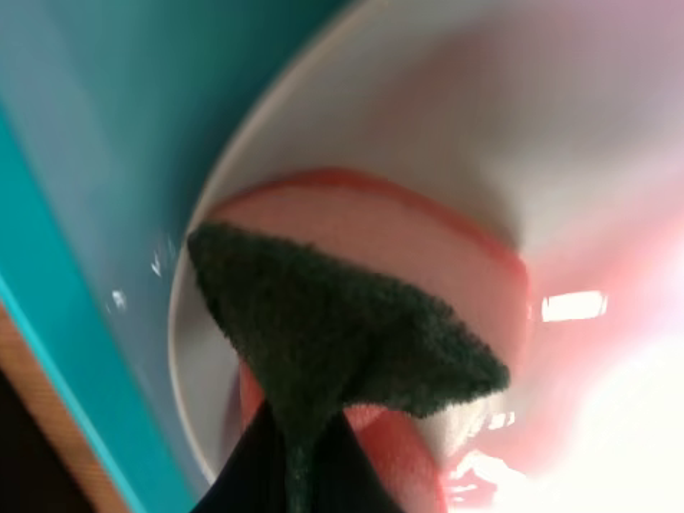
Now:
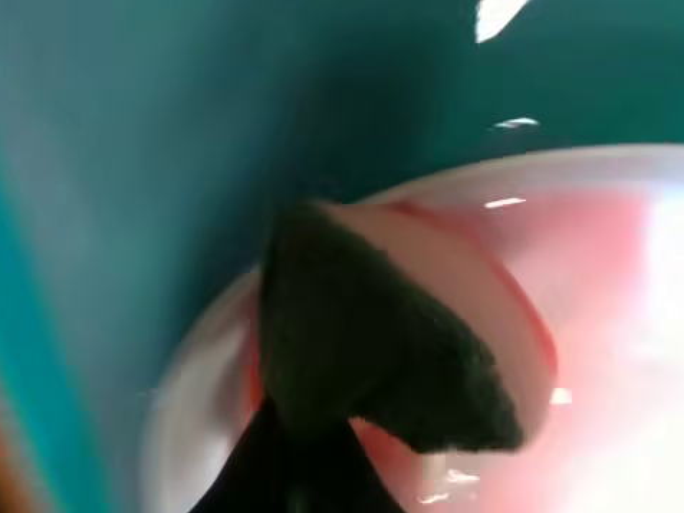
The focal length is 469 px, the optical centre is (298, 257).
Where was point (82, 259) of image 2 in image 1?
[34, 32]
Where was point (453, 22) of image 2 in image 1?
out of view
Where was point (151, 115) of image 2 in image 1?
out of view
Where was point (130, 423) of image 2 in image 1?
[131, 272]
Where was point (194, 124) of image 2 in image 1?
out of view
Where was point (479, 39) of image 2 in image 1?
out of view
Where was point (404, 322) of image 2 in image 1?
on the gripper
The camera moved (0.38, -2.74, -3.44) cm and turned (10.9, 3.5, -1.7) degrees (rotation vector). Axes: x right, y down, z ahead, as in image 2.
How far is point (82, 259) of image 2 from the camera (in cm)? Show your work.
In image 1: (34, 32)
Lens distortion: small
Corrected for the turn = (34, 32) rotated by (-10.9, -3.5, 1.7) degrees = (21, 120)
Shift in y = 120 - 259 = -139 px
Pixels from centre = 120 - 257 = -137 px
Depth = (focal length * move down - pixels from centre * move ahead) / shift = (469 * (-2.74) - (-137) * (-3.44)) / (-139) = (-1285.06 - 471.28) / (-139) = -1756.34 / (-139) = 12.6 cm
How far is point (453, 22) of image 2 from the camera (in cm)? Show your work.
In image 1: out of view, so can't triangulate
Depth by eye ≈ 9.0 cm
